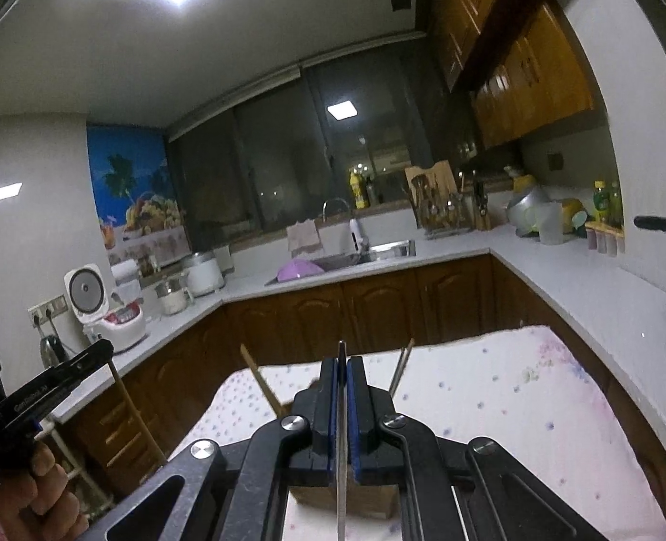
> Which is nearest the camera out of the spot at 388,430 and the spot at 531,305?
Should be the spot at 388,430.
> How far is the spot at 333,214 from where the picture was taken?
Maybe 1.91 m.
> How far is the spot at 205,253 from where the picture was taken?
Depth: 1.81 m.
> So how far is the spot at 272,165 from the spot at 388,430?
Around 2.22 m, point to point.
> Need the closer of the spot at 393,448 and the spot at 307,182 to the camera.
The spot at 393,448 is nearer.
